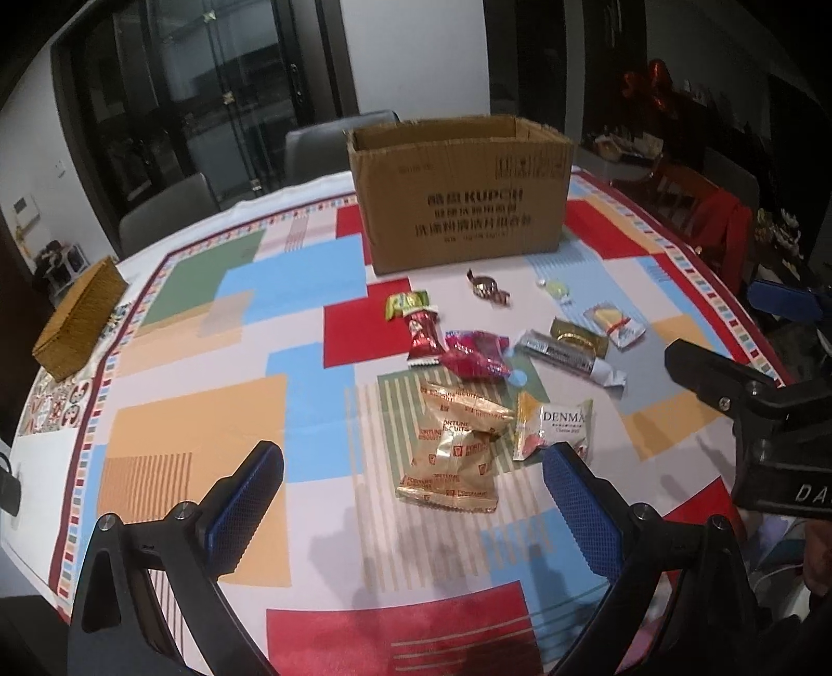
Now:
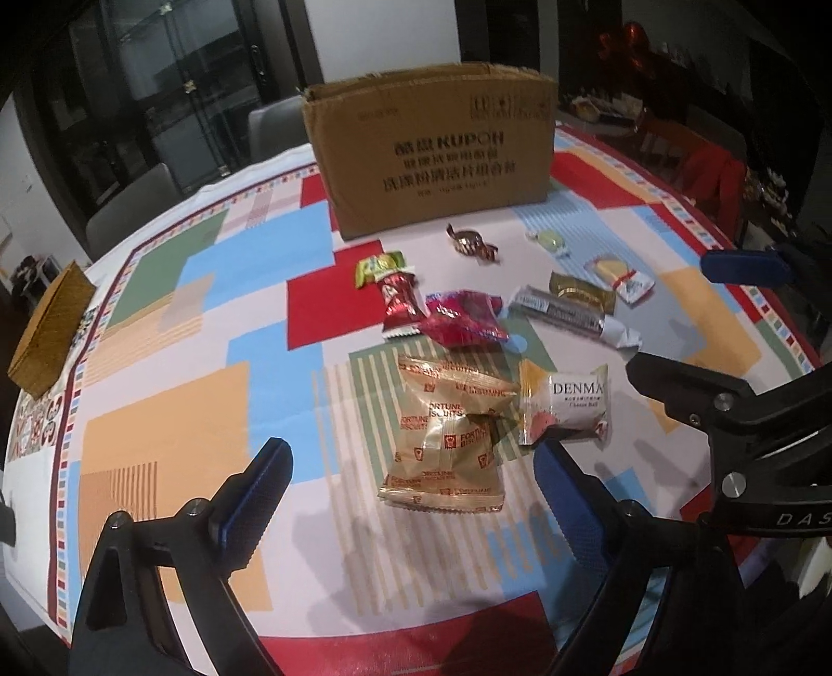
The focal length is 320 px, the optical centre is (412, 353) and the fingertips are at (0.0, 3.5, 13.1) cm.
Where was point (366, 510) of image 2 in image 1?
[383, 505]
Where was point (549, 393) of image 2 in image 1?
[540, 420]
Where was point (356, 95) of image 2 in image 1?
[398, 150]
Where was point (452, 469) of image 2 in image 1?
[458, 473]
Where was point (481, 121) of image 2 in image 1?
[504, 180]
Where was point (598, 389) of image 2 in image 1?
[580, 418]
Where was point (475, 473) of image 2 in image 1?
[475, 478]
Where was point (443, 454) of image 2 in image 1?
[451, 461]
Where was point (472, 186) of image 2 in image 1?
[492, 236]
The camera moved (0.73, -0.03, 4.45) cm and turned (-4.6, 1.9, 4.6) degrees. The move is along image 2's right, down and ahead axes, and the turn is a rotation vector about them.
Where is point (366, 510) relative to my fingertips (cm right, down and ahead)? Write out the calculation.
Match in image 1: (383, 505)
Lens distortion: small
Corrected for the turn = (383, 505) rotated by (4.6, -1.9, -4.6) degrees = (384, 477)
Disparity in y = 477 − 510 = -33 px
Pixels from centre = 477 − 353 = 124 px
Depth = (focal length × move down − pixels from centre × move ahead) / disparity = (320 × (-0.03) − 124 × 4.45) / (-33) = (-9.6 − 551.8) / (-33) = -561.4 / (-33) = 17.0 cm
Right of the camera ≈ -2.7 cm
Down from the camera ≈ 9.2 cm
From the fingertips = (right, down, depth) − fingertips = (-2.7, 9.2, 17.0) − (0.0, 3.5, 13.1) = (-2.7, 5.7, 3.9) cm
Is that point where the fingertips would close? no
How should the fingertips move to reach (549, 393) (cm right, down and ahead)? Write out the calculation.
Match in image 1: (540, 420)
Lens distortion: too large to triangulate
Depth ≈ 16.5 cm
Right of the camera ≈ 7.6 cm
Down from the camera ≈ 2.2 cm
From the fingertips = (right, down, depth) − fingertips = (7.6, 2.2, 16.5) − (0.0, 3.5, 13.1) = (7.6, -1.3, 3.4) cm
Is that point where the fingertips would close? no
